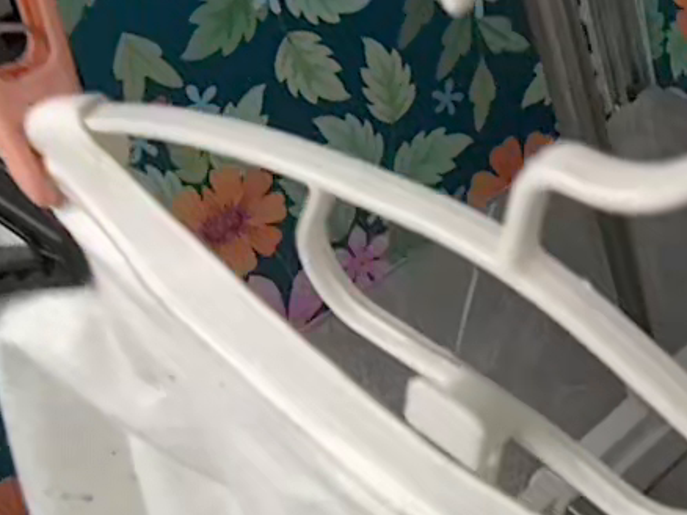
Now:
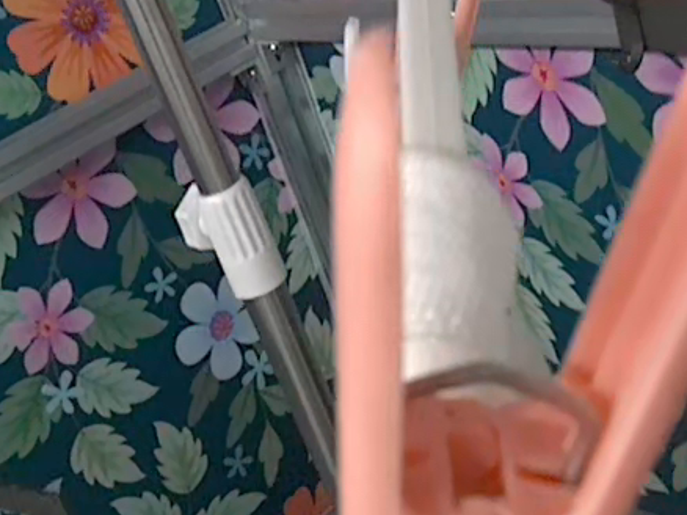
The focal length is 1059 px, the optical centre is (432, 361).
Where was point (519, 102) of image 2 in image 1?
out of view
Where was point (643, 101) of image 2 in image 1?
out of view
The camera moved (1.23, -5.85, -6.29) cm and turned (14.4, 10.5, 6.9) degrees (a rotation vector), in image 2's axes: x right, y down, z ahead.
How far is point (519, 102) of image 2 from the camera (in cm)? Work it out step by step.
Same point in image 1: out of view, so can't triangulate
Depth ≈ 72.1 cm
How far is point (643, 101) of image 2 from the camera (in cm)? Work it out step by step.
Same point in image 1: out of view, so can't triangulate
Depth ≈ 64.6 cm
